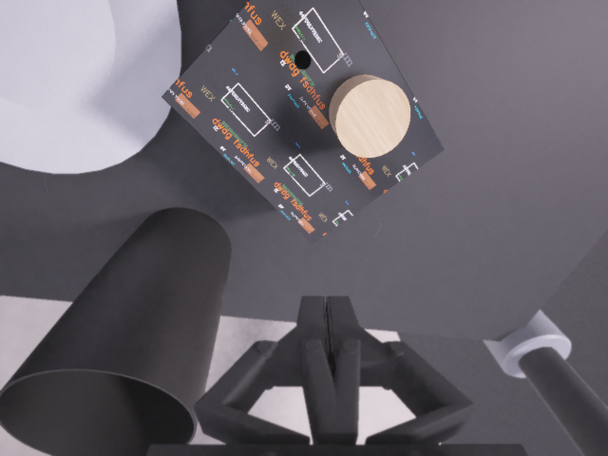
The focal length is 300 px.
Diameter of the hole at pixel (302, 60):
9 mm
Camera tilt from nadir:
32 deg
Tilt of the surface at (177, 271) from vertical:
1 deg
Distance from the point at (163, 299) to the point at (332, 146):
139 mm
